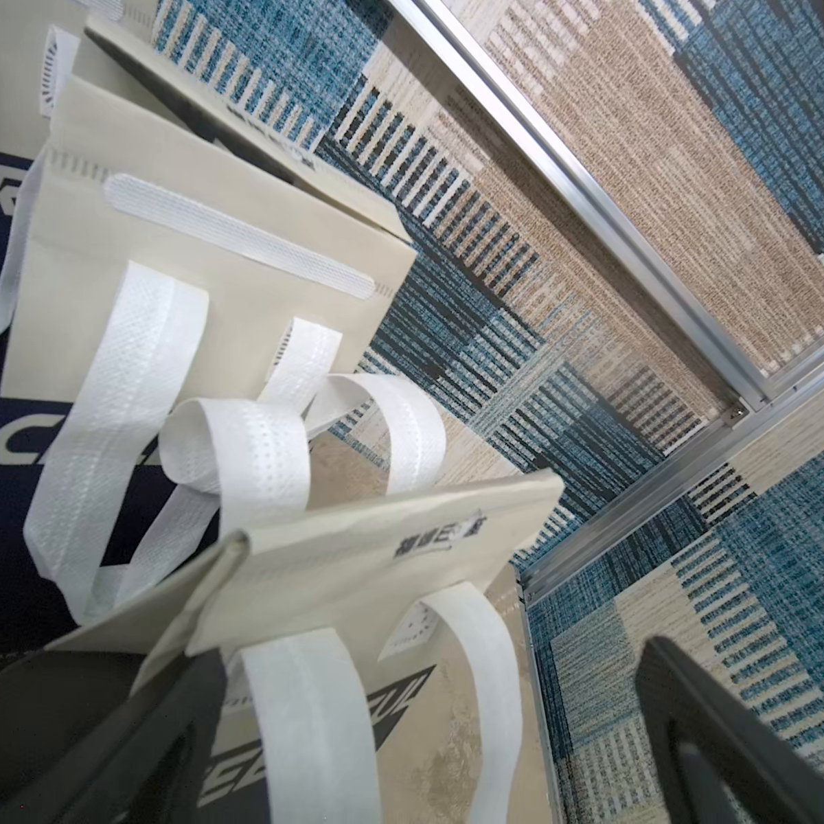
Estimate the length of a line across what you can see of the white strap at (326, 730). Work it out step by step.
Physical span ~ 2.3 cm
Edges: (262, 742), (370, 722)
Span in pixels = sqrt((370 - 262)**2 + (742 - 722)**2) = 110 px
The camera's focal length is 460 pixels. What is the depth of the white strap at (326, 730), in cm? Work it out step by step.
Distance from the camera = focal length * physical span / span in pixels = 460 * 2.3 / 110 = 9.6 cm
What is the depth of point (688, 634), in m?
0.500
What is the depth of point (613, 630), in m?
0.577
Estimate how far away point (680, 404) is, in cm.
58.8
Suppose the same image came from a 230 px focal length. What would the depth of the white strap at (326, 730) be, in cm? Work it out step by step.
Distance from the camera = focal length * physical span / span in pixels = 230 * 2.3 / 110 = 4.8 cm
